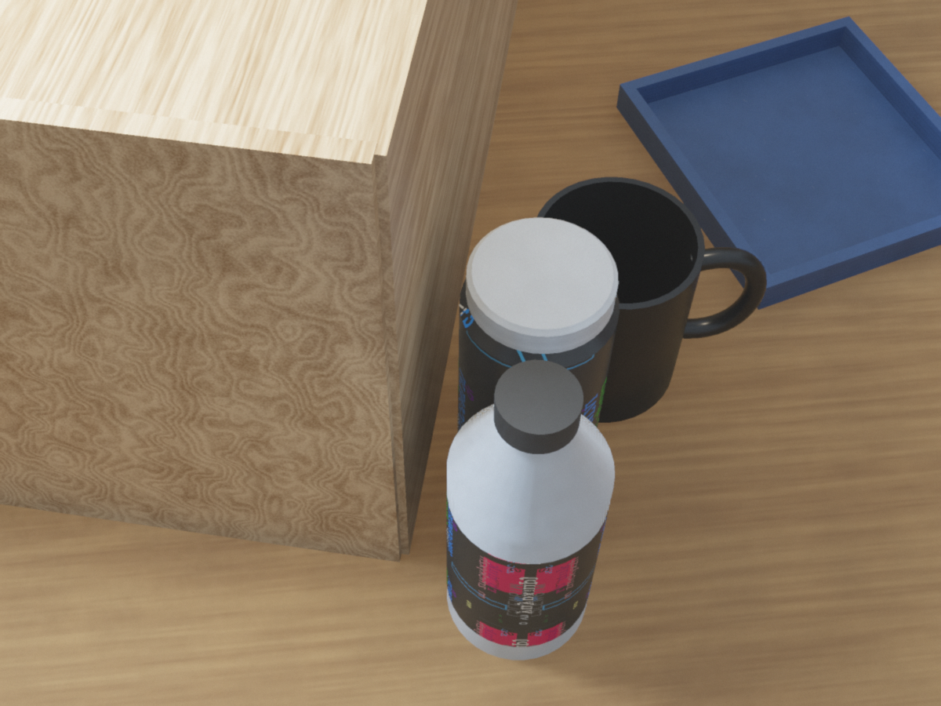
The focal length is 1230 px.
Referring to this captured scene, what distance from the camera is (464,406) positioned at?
1.713 ft

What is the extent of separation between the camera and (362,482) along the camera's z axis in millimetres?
496

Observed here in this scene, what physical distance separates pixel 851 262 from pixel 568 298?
0.242 meters

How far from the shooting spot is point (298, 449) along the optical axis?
0.481 metres

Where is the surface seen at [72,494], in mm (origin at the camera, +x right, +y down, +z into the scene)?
(-177, 63, 545)

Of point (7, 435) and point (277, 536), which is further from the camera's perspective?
point (277, 536)

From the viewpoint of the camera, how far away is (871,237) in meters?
0.663

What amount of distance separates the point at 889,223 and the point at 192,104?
441 millimetres

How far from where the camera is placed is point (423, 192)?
43.7cm

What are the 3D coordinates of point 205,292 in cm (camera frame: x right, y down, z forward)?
(-8.7, -2.0, 40.4)

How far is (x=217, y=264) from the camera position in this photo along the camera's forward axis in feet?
1.281

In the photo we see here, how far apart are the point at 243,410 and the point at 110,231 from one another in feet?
0.335

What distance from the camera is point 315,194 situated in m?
0.356

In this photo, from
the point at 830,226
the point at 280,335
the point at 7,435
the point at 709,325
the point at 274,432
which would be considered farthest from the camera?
the point at 830,226

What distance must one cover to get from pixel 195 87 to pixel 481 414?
161 millimetres

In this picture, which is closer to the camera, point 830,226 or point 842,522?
point 842,522

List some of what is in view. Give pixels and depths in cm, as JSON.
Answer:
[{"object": "bottle", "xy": [525, 514], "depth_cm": 43.0}]

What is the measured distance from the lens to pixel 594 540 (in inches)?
18.02
